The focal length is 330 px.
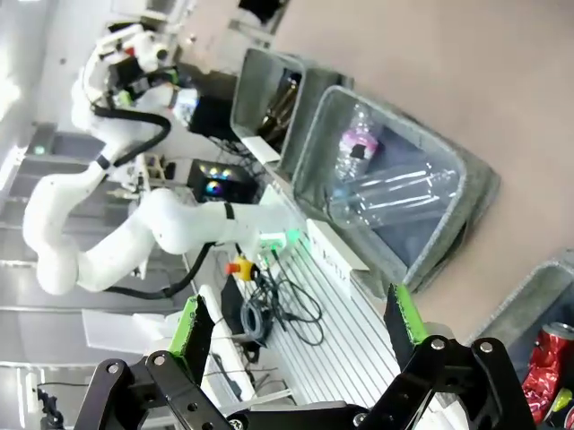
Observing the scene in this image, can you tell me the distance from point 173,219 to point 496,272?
0.65m

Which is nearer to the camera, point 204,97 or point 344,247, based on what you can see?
point 344,247

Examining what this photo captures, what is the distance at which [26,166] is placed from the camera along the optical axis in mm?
3707

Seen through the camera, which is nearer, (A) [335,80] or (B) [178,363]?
(B) [178,363]

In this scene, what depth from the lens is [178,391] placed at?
3.17 inches

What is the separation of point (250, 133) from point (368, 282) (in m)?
0.46

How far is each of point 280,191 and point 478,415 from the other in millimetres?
822

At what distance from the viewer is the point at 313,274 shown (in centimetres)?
78.2

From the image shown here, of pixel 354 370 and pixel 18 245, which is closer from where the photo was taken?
pixel 354 370

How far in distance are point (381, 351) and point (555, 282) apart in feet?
1.30

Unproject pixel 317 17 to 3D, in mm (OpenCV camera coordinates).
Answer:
(76, -441, 596)

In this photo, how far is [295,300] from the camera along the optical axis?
84.7 centimetres

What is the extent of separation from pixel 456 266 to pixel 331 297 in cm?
38.2

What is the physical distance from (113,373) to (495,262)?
386 millimetres

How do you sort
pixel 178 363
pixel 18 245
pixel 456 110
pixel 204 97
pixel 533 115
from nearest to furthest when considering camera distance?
pixel 178 363, pixel 533 115, pixel 456 110, pixel 204 97, pixel 18 245

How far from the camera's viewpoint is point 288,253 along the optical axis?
86.4cm

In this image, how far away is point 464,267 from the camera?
14.39 inches

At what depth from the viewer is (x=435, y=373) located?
0.08 meters

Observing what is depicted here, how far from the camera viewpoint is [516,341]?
28.8cm

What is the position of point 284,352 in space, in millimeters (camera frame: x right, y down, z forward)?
(8, 371, 901)

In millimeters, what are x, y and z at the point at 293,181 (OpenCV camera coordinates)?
(19, -71, 532)

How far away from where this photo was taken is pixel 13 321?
7.708 feet

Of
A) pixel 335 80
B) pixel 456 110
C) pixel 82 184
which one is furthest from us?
pixel 82 184
